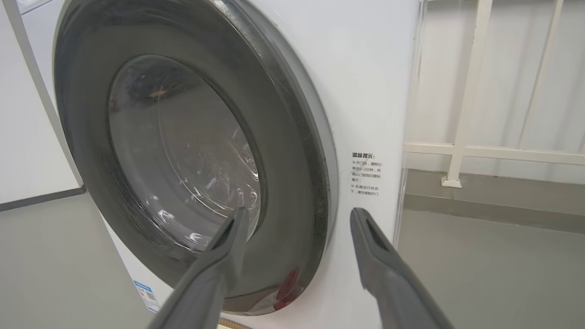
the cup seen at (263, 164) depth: Not in frame.
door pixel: (292, 158)
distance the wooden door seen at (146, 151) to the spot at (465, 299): Not in view.
